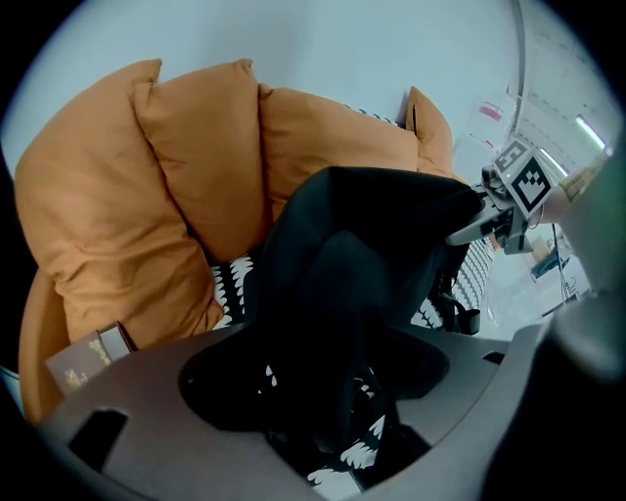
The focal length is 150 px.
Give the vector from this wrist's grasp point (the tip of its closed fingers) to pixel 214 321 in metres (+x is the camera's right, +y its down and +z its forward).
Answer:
(-0.164, 0.060, 0.085)

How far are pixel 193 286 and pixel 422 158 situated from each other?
715 mm

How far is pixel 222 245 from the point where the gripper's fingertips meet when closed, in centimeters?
22.8

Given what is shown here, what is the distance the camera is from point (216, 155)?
160 millimetres

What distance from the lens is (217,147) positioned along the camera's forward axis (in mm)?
155

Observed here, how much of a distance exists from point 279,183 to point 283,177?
0.50 inches

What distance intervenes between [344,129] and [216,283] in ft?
1.200

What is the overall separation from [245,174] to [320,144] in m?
0.130

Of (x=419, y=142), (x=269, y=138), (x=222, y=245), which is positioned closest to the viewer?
(x=269, y=138)

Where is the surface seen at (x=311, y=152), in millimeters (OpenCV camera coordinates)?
(-3, -161, 215)

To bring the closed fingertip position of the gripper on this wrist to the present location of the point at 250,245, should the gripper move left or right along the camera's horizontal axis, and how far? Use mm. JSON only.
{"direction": "left", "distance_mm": 133}

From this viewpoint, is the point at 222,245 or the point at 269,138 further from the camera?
the point at 222,245

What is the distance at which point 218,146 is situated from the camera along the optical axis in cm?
15.5

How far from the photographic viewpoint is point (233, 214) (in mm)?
224

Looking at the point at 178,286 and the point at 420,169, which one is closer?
the point at 178,286

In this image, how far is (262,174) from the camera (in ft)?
0.749

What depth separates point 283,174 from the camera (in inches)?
8.97

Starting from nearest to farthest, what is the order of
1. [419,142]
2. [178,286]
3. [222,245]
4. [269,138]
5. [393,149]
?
1. [178,286]
2. [269,138]
3. [222,245]
4. [393,149]
5. [419,142]

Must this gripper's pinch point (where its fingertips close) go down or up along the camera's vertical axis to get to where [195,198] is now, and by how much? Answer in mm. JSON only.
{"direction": "up", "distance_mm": 130}

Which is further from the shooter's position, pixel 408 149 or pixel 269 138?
pixel 408 149

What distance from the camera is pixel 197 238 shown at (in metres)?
0.216

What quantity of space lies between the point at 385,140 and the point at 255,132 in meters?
0.280

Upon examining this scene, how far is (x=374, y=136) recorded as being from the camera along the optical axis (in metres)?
0.252

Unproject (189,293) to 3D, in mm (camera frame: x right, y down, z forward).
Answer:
(-190, 66, 182)

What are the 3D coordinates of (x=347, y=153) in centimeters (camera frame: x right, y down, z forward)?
(6.3, -17.7, 23.6)

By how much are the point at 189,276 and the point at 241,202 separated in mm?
145

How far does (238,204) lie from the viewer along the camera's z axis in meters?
0.221
